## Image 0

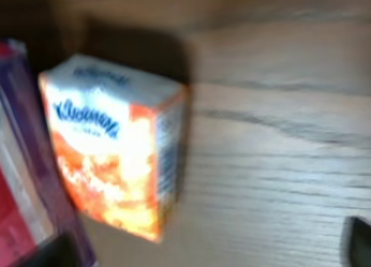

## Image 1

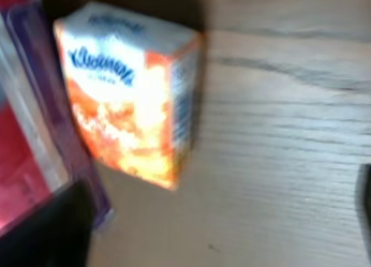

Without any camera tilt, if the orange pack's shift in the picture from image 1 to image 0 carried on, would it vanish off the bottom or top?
bottom
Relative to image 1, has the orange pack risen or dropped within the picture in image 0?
dropped
